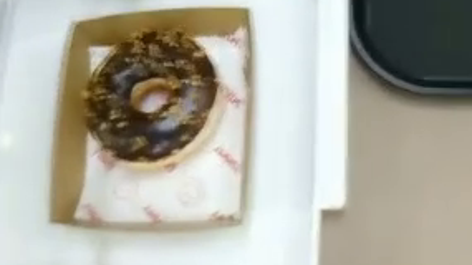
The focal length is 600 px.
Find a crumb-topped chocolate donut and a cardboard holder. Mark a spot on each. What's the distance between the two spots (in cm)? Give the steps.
Crumb-topped chocolate donut: at (151, 93), depth ≈ 39.5 cm
Cardboard holder: at (206, 22), depth ≈ 40.5 cm
Difference in the image plane ≈ 6.1 cm
Depth difference = 40.5 - 39.5 = 1.0 cm
Total distance = sqrt(difference in the image plane^2 + depth difference^2) = sqrt(6.1^2 + 1.0^2) = 6.2 cm
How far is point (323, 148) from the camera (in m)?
0.36
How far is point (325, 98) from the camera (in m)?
0.37
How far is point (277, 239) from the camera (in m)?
0.38
